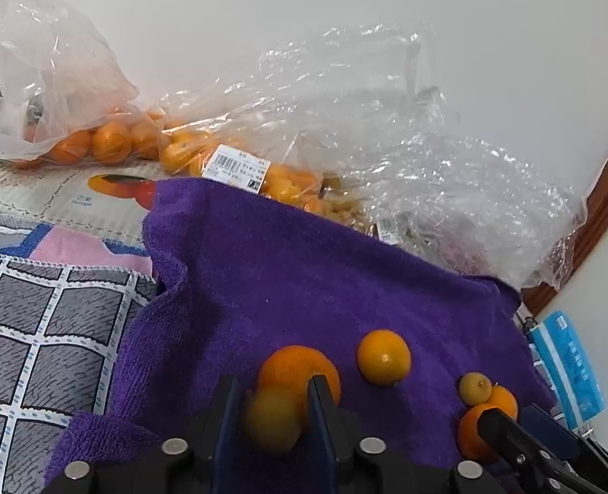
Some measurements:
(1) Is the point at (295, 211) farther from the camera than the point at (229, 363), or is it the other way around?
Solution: point at (295, 211)
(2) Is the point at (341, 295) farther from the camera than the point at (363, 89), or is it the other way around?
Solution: point at (363, 89)
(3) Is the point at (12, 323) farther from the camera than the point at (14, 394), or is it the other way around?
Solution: point at (12, 323)
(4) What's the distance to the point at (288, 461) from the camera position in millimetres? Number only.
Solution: 122
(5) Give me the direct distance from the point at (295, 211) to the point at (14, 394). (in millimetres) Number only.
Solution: 213
